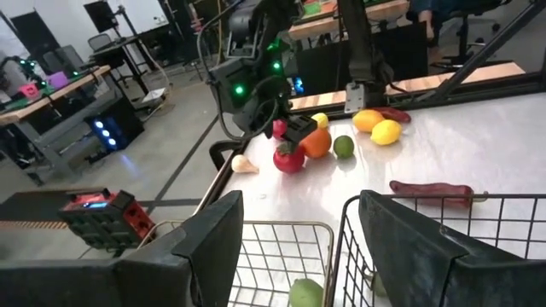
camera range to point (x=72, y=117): 123.1 in
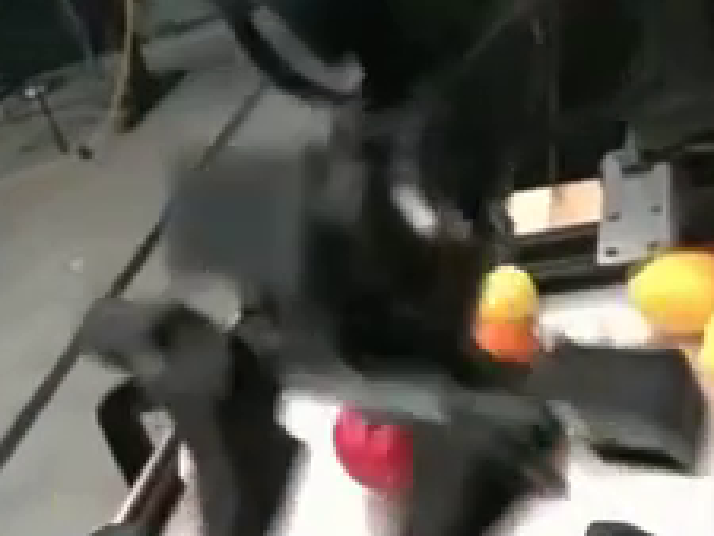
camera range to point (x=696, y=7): 25.2 in
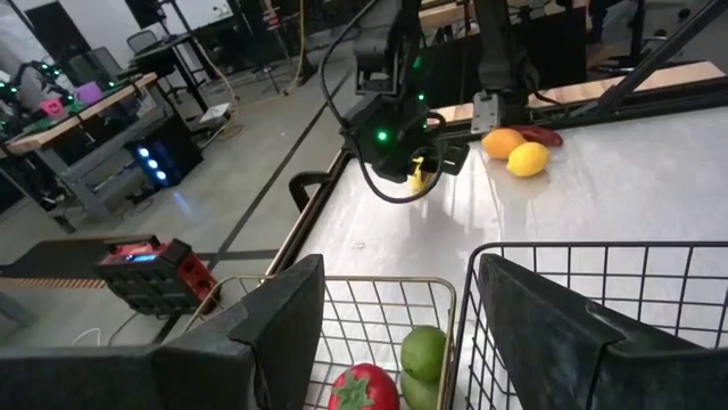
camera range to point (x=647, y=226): 18.3 in
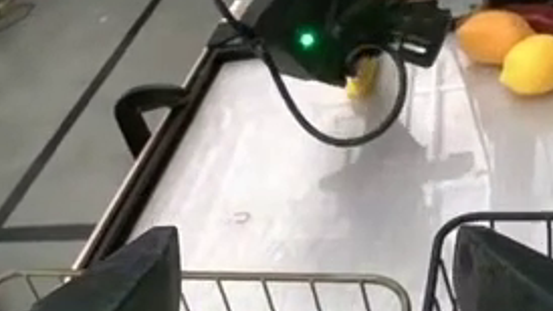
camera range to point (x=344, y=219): 22.3 in
